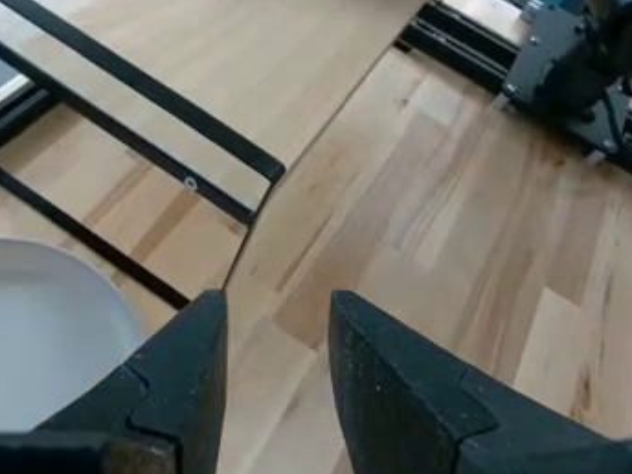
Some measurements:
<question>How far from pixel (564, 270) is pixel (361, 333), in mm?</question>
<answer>500</answer>
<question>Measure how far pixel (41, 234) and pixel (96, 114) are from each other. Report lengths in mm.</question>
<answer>146</answer>
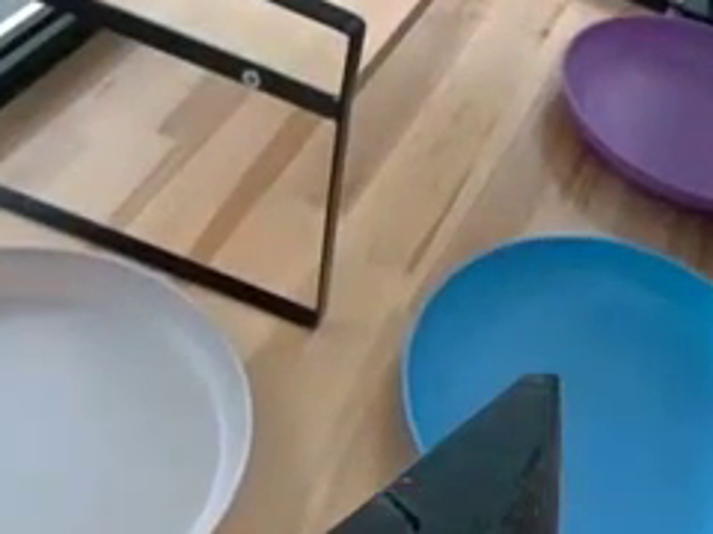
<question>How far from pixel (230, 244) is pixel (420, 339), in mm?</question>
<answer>117</answer>
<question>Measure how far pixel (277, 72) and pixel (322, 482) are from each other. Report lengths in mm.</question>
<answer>173</answer>
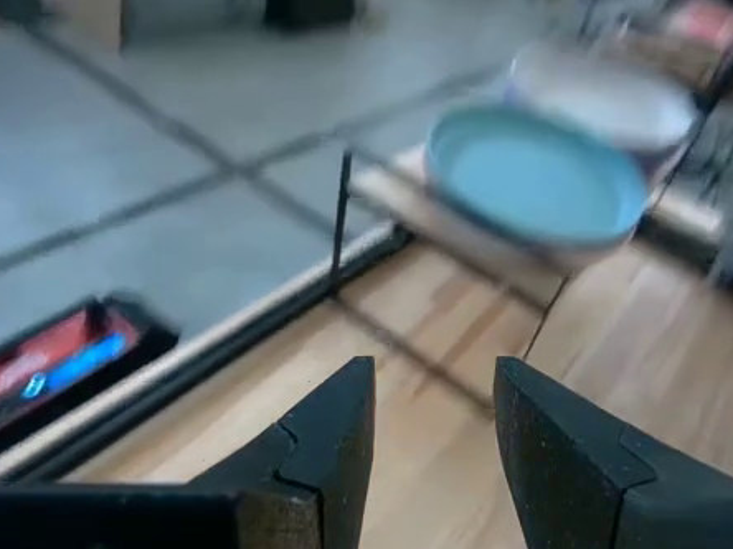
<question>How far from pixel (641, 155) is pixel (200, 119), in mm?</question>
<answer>2501</answer>
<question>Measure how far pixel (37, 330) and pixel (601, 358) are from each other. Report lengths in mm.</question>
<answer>960</answer>
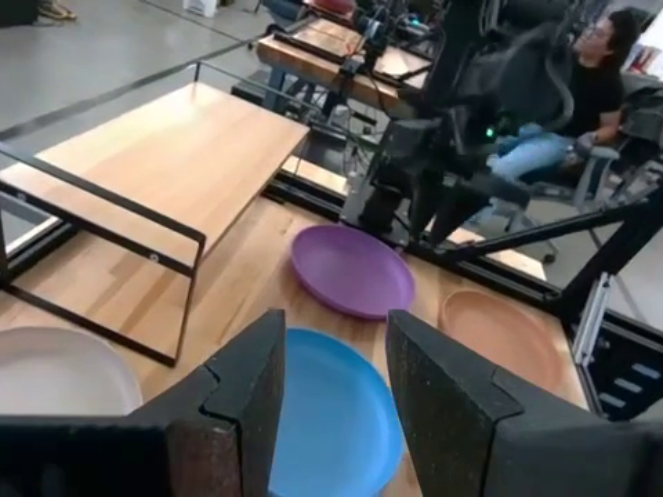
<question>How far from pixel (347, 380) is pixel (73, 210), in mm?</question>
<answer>334</answer>
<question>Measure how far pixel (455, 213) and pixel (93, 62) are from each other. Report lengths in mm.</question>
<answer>3491</answer>
